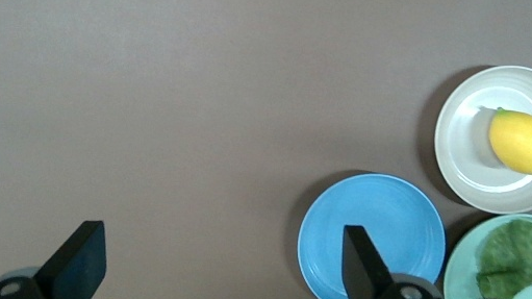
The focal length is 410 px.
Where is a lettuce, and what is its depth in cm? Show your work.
Pixel: (515, 254)
Opposite edges: (490, 232), (528, 285)
Span in pixels = sqrt((528 - 490)**2 + (285 - 232)**2) = 65 px
True span ~ 8.8 cm
Distance = focal length * true span / span in pixels = 410 * 8.8 / 65 = 55.5 cm
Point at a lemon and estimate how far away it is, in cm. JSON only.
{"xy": [521, 140], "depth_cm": 49.7}
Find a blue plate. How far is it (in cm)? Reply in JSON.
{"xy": [403, 223], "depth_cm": 55.3}
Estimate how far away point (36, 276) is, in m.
0.114
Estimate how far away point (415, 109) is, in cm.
55.1
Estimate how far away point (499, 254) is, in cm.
55.6
